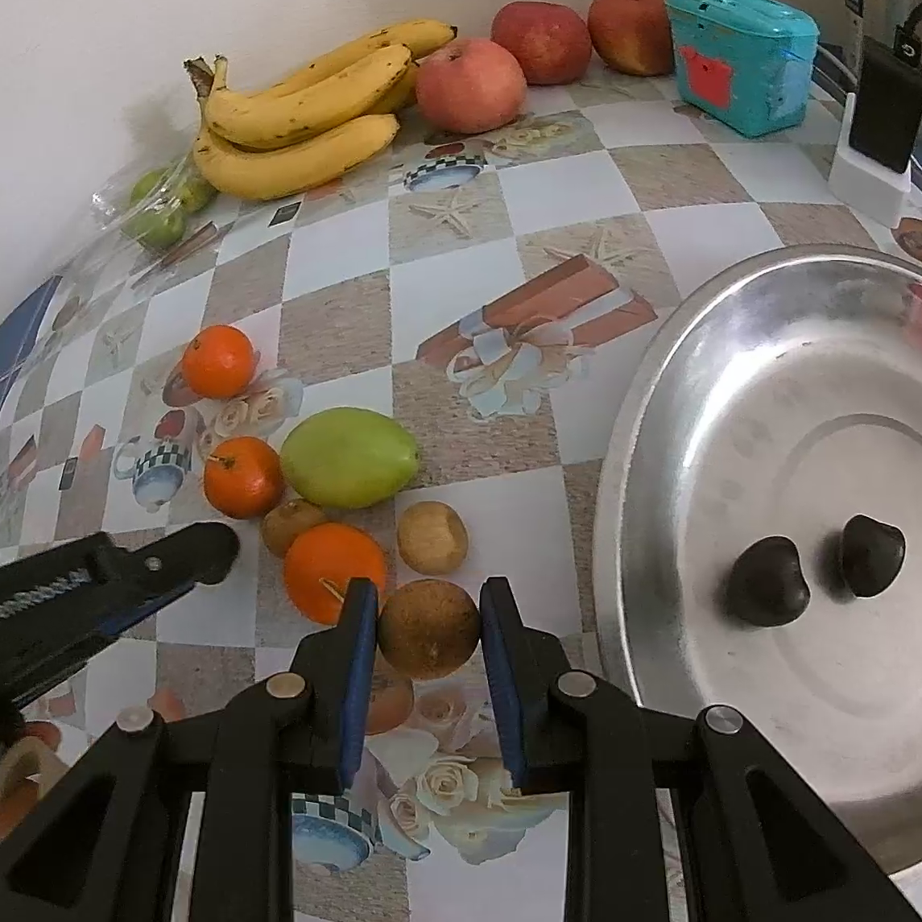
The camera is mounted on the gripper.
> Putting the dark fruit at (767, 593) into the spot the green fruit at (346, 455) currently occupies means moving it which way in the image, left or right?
left
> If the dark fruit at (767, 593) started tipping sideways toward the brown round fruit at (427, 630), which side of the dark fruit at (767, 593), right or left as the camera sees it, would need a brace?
left
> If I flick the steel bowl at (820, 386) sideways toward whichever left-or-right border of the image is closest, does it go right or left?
right
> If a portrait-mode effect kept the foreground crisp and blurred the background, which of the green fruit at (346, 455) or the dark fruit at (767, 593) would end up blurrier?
the green fruit
